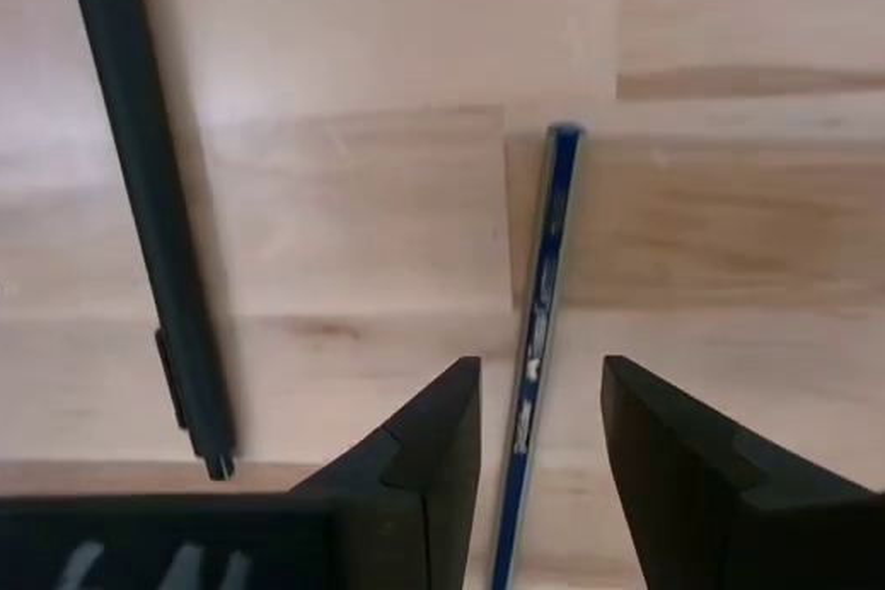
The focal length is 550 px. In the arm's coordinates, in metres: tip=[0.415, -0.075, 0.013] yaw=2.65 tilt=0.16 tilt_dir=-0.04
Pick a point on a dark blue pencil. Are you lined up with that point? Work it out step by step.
Dark blue pencil: pixel (541, 300)
Spot straight below the gripper: (553, 334)
Offset right in the picture: about -0.003 m
Offset up in the picture: about 0.008 m
Picture right, in the arm's axes = (cos(yaw), sin(yaw)) = (cos(2.65), sin(2.65)) = (-0.882, 0.472)
Picture up, in the arm's axes = (-sin(yaw), cos(yaw)) = (-0.472, -0.882)
Move = offset right * picture right + offset up * picture up = -0.003 * (-0.882, 0.472) + 0.008 * (-0.472, -0.882) = (-0.001, -0.008) m
Target = tip + move = (0.415, -0.075) + (-0.001, -0.008) = (0.414, -0.083) m
Distance to move = sqrt((-0.001)^2 + (-0.008)^2) = 0.008 m
Lined up (within 0.02 m)? 0.008 < 0.02, so yes
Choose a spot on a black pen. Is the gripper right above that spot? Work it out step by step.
Black pen: pixel (150, 232)
Spot straight below the gripper: (553, 334)
Offset right in the picture: about -0.086 m
Offset up in the picture: about 0.023 m
Picture right, in the arm's axes = (cos(yaw), sin(yaw)) = (cos(2.65), sin(2.65)) = (-0.882, 0.472)
Picture up, in the arm's axes = (-sin(yaw), cos(yaw)) = (-0.472, -0.882)
Move = offset right * picture right + offset up * picture up = -0.086 * (-0.882, 0.472) + 0.023 * (-0.472, -0.882) = (0.065, -0.061) m
Target = tip + move = (0.415, -0.075) + (0.065, -0.061) = (0.480, -0.136) m
Distance to move = sqrt(0.065^2 + (-0.061)^2) = 0.089 m
Lined up (within 0.02 m)? 0.089 >= 0.02, so no
